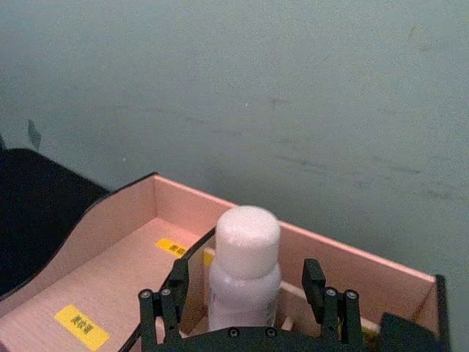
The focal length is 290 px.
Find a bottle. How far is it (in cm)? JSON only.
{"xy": [243, 250], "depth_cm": 14.6}
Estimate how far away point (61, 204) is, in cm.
50.9
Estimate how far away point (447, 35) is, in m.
0.204
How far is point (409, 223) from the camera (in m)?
0.266
